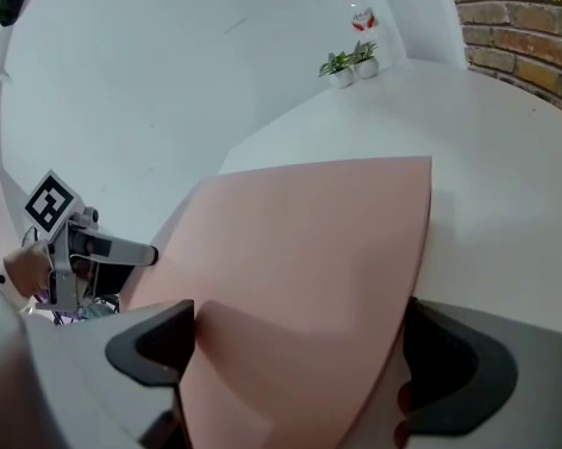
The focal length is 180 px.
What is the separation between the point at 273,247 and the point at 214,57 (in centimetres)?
65.4

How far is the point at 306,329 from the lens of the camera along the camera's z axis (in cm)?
8.5

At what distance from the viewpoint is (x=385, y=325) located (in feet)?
0.223

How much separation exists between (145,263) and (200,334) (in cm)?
14.5

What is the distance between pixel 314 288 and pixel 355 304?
0.023 meters

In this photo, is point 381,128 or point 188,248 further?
point 381,128

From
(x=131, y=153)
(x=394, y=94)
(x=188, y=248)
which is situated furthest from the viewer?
(x=131, y=153)

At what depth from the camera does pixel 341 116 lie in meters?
0.287

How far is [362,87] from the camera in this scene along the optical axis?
0.317m

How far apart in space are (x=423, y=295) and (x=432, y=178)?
10.6 centimetres

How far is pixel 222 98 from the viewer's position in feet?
1.729

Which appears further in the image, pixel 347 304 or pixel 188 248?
pixel 188 248

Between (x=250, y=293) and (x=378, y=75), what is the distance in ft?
1.673

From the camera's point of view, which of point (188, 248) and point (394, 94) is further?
point (394, 94)

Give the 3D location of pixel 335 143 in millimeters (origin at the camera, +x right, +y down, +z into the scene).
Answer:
(80, -120, 245)

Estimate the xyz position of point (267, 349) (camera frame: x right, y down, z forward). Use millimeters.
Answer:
(-8, 68, 88)

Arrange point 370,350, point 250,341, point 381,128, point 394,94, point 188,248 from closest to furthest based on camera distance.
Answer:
point 370,350
point 250,341
point 188,248
point 381,128
point 394,94

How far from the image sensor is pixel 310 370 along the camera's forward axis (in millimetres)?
72

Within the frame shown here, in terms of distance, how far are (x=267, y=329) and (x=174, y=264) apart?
12.1 centimetres

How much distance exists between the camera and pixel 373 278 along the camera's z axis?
3.23 inches

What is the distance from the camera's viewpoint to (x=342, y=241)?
0.098 m

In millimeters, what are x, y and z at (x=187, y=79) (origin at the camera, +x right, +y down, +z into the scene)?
(-322, -481, 470)

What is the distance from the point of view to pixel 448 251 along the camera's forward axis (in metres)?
0.097
